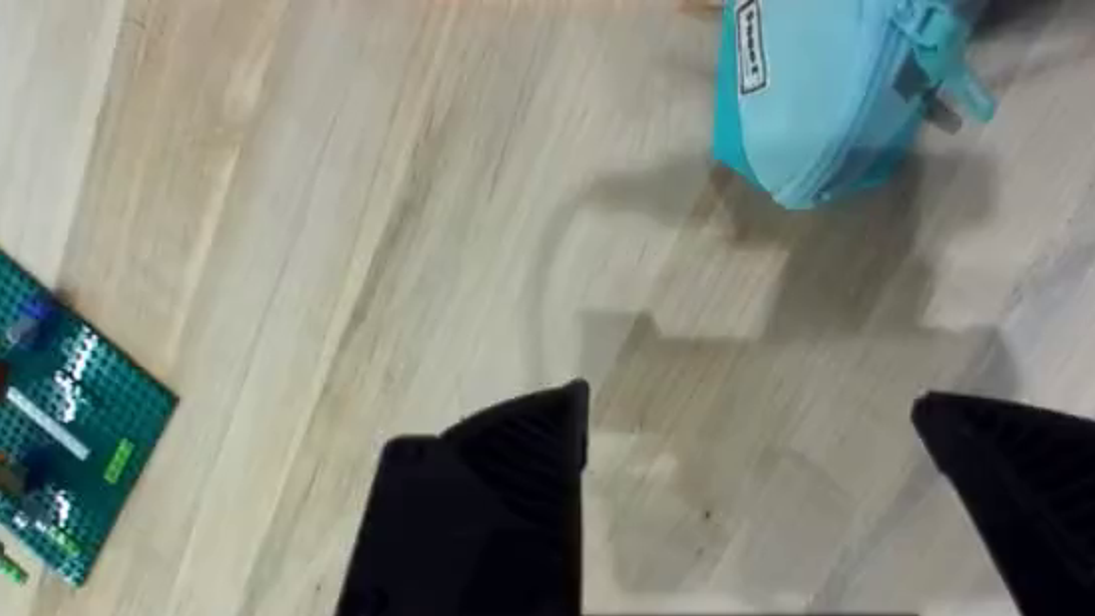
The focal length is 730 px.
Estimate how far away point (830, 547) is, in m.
0.345
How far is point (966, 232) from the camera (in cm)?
30.7
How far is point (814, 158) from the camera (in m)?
0.258
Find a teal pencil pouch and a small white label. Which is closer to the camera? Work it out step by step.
Teal pencil pouch: at (836, 66), depth: about 23.6 cm
Small white label: at (750, 52), depth: about 27.4 cm
Comparison: 23.6 < 27.4
Answer: teal pencil pouch
